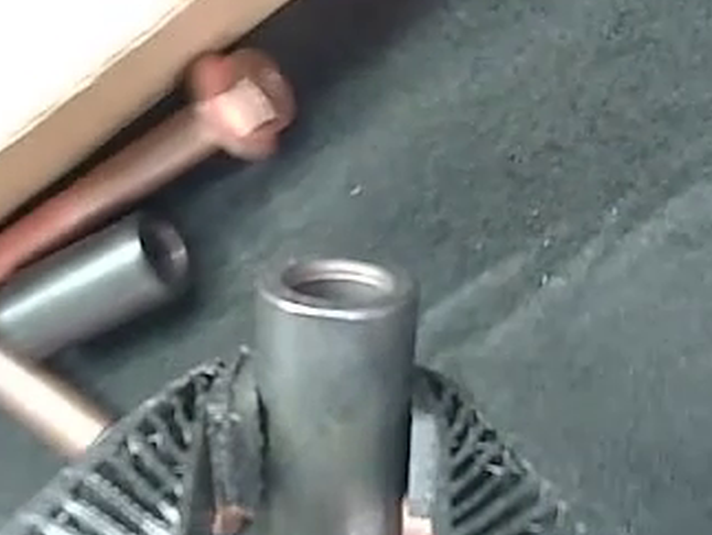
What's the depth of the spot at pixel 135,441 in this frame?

Approx. 110 millimeters.

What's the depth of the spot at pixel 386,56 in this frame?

Approx. 170 millimeters.

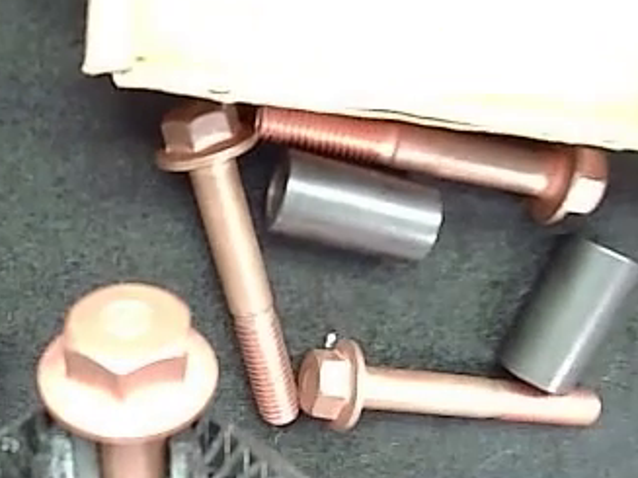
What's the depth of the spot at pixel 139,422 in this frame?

Approx. 106 millimeters.

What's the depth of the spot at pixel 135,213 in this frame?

Approx. 174 millimeters.

